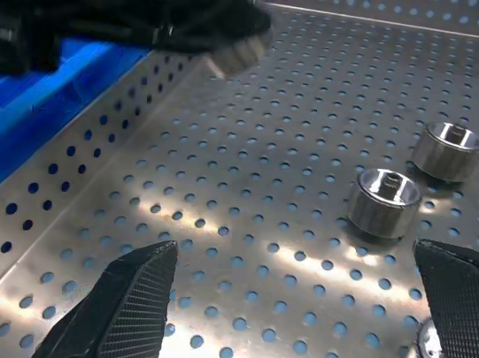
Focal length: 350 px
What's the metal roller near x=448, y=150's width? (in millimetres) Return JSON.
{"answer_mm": 37}

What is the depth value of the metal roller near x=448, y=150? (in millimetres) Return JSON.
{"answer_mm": 209}

